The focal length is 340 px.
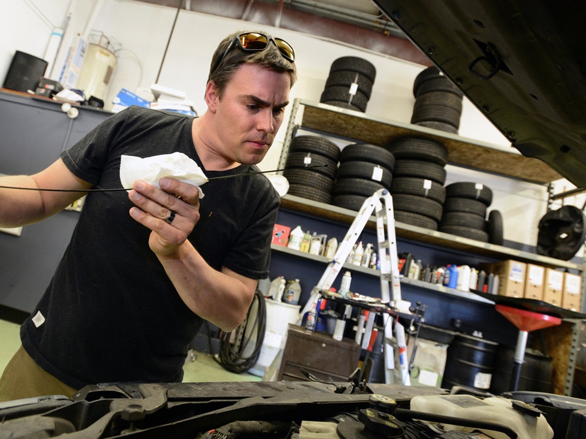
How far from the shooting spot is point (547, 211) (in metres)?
3.89

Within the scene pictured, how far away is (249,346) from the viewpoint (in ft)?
11.0

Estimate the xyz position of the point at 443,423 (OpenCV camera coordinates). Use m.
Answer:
(0.27, 0.38, 0.66)

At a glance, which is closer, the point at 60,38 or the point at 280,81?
the point at 280,81

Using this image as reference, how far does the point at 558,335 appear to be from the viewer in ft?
11.9

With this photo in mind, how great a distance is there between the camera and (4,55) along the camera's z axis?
10.8ft

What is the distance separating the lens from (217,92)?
0.97m

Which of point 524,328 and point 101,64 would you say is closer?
point 524,328

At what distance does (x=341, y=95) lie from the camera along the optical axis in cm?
358

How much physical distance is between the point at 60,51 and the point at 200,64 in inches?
65.9

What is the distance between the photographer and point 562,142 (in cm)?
104

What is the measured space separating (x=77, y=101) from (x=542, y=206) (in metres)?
5.22

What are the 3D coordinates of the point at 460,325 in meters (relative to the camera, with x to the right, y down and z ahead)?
(1.70, 1.10, 3.71)

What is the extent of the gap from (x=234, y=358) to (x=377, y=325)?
140 cm

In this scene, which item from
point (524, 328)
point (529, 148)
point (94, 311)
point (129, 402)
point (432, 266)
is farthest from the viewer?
point (432, 266)

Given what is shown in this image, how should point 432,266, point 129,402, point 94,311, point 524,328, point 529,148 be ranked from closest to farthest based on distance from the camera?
point 129,402 < point 94,311 < point 529,148 < point 524,328 < point 432,266

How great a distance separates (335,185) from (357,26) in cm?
241

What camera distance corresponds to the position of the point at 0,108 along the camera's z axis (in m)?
3.22

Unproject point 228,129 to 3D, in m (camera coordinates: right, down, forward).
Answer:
(-0.18, -0.25, 0.92)

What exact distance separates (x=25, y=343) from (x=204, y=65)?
4.05 m

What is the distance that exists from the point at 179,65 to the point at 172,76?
0.58 feet

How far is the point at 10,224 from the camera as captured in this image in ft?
2.86

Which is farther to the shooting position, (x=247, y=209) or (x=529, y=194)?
(x=529, y=194)
